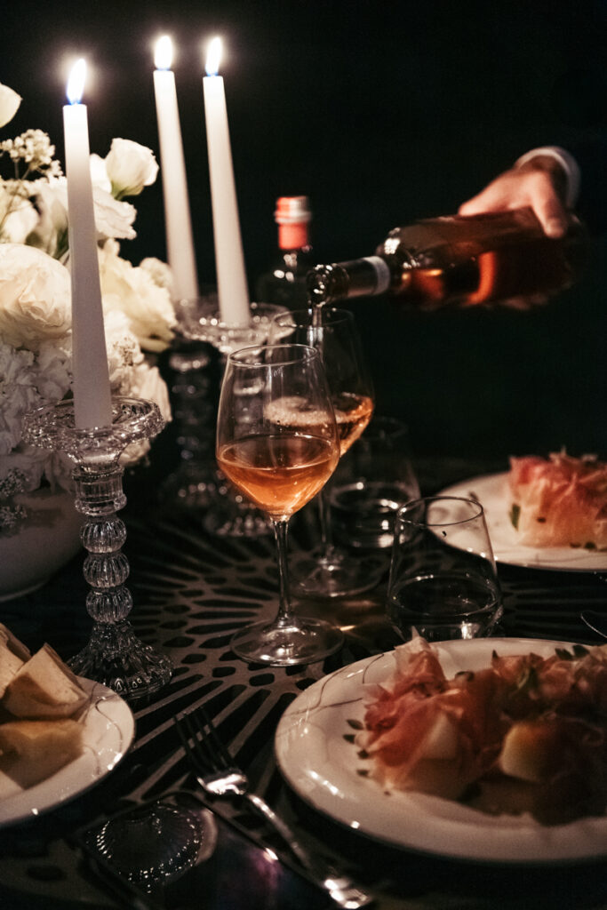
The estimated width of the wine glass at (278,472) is 0.072 m.
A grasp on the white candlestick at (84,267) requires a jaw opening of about 0.018 m.
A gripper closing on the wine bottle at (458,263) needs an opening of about 0.076 m.
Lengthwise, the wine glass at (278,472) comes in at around 0.215 m.
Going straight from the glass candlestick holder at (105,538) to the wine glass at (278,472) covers 0.129 m.
